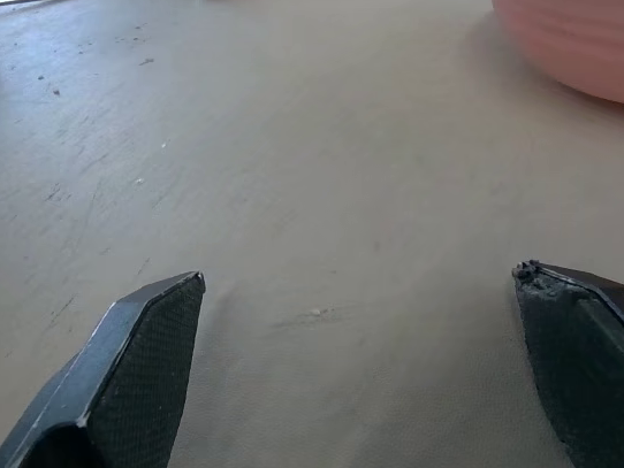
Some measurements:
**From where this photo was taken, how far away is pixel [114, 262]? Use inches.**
5.5

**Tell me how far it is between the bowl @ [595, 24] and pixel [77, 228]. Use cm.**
17.4

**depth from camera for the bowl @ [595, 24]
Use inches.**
4.9

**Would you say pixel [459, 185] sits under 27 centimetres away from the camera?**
yes

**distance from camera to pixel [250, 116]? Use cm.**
18.7

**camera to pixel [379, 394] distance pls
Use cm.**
9.8

